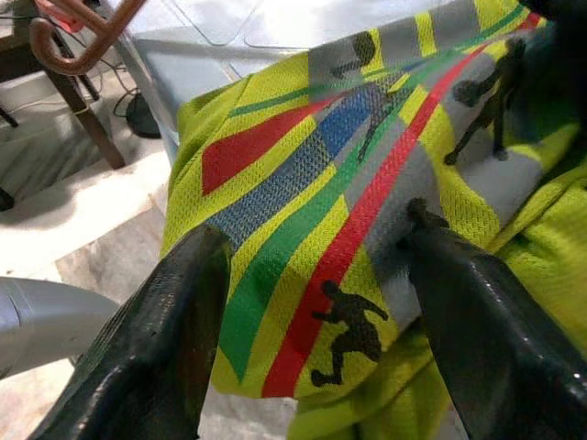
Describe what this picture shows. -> Two black gripper fingers are at a bright patterned cloth with coloured stripes and dark figures of people, with a pale floor visible behind it.
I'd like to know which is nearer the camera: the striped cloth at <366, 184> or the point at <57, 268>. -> the striped cloth at <366, 184>
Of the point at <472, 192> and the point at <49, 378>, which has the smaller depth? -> the point at <472, 192>
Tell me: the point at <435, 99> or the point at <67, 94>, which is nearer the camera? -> the point at <435, 99>
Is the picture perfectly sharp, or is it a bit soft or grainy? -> The picture is a bit soft and grainy.
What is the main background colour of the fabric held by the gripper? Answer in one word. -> Yellow
